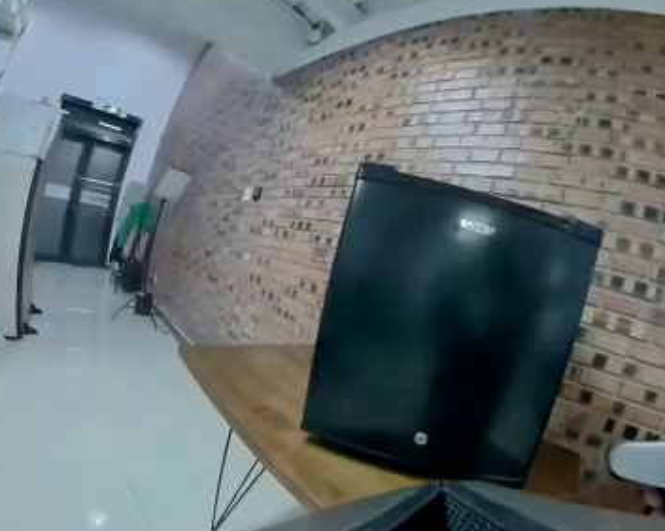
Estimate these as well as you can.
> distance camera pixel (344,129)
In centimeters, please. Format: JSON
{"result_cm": 157.7}
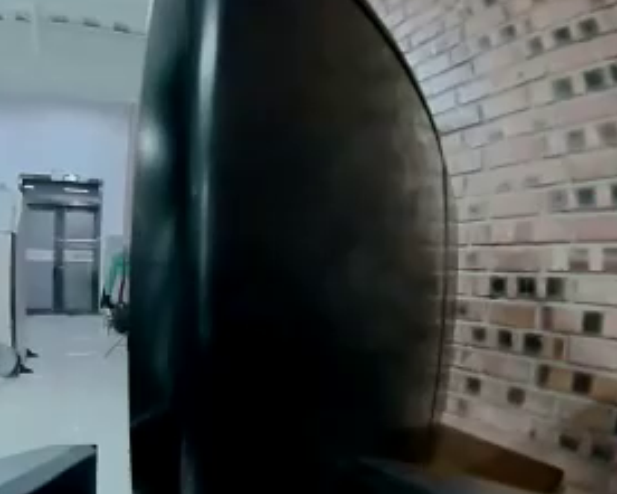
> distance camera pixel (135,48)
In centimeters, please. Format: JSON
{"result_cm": 222.1}
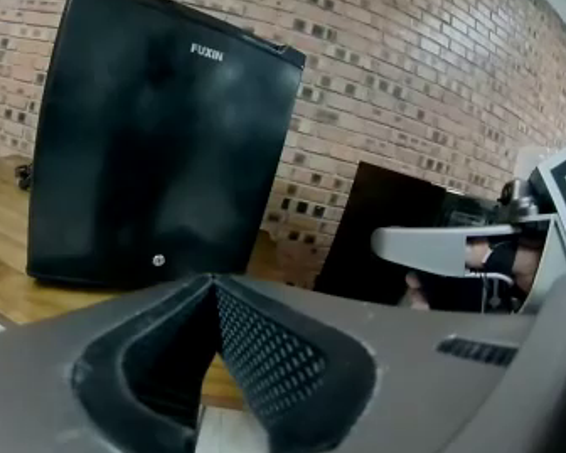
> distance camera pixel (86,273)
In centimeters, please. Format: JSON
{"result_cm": 34.1}
